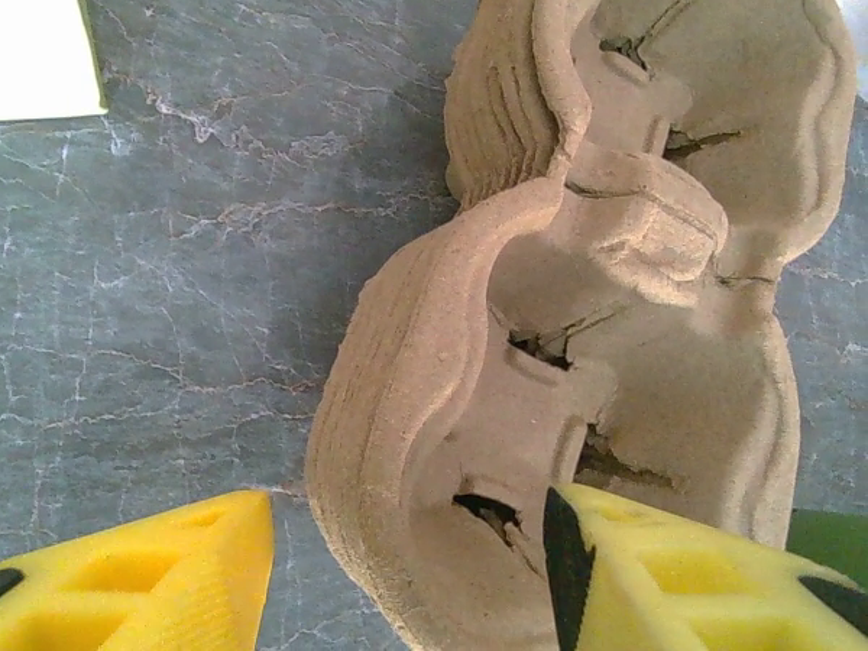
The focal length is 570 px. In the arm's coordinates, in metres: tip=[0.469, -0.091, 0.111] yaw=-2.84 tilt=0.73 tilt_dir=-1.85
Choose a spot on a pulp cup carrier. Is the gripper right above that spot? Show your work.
Pulp cup carrier: at (622, 318)
Going straight down, the gripper lands at: (386, 507)
Offset right in the image ≈ 0.070 m
Offset up in the image ≈ 0.038 m
Image right, in the arm's axes = (cos(yaw), sin(yaw)) = (cos(-2.84), sin(-2.84)) = (-0.955, -0.297)
Image up, in the arm's axes = (-sin(yaw), cos(yaw)) = (0.297, -0.955)
Move = offset right × image right + offset up × image up = 0.070 × (-0.955, -0.297) + 0.038 × (0.297, -0.955) = (-0.056, -0.057) m
New position = tip + move = (0.469, -0.091) + (-0.056, -0.057) = (0.413, -0.148) m
Length of the move = √((-0.056)² + (-0.057)²) = 0.080 m
Lined up (within 0.02 m)? 0.080 ≥ 0.02, so no
